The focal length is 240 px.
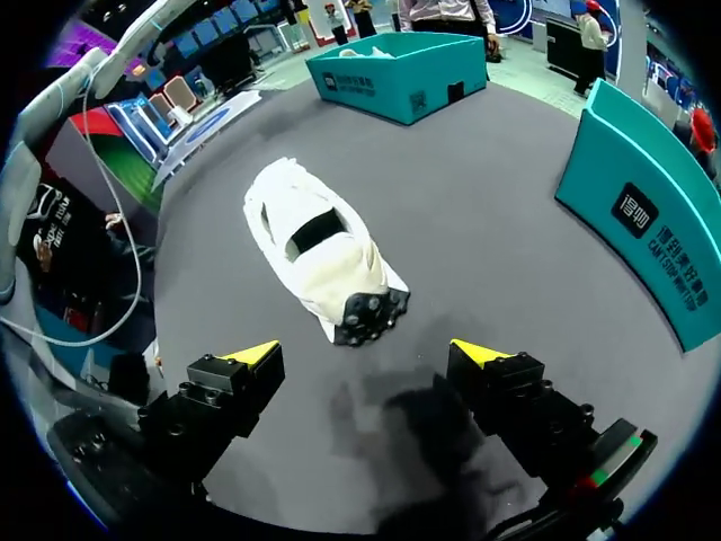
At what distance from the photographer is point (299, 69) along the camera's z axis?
391.2 cm

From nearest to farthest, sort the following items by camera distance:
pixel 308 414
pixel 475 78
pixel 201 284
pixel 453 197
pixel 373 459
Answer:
pixel 373 459, pixel 308 414, pixel 453 197, pixel 201 284, pixel 475 78

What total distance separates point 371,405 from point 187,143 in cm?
578.7

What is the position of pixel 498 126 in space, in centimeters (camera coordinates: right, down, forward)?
(24.6, -24.6, 34.2)

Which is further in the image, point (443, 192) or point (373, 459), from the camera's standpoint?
point (443, 192)

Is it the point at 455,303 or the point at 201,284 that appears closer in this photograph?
the point at 455,303

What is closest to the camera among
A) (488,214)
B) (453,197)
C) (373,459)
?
(373,459)

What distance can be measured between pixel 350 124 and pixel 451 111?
0.212 meters

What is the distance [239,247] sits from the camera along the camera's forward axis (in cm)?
34.1

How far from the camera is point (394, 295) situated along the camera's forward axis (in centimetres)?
21.2

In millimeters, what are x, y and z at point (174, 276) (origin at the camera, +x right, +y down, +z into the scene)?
(-378, 34, 359)

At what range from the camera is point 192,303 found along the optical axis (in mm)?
310

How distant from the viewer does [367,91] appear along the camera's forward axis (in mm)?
401

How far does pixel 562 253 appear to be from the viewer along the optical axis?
0.210 m

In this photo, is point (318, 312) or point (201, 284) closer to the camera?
point (318, 312)

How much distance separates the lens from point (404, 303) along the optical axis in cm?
22.3

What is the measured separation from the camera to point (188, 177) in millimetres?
601

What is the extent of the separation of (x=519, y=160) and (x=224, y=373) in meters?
0.414

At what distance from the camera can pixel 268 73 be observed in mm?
4597

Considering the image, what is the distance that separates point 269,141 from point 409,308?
534 millimetres

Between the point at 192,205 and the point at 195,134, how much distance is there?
542.9cm

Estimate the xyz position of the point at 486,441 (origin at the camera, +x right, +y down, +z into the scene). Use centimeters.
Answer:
(10.7, 16.1, 14.5)

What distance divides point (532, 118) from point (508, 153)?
0.172 meters
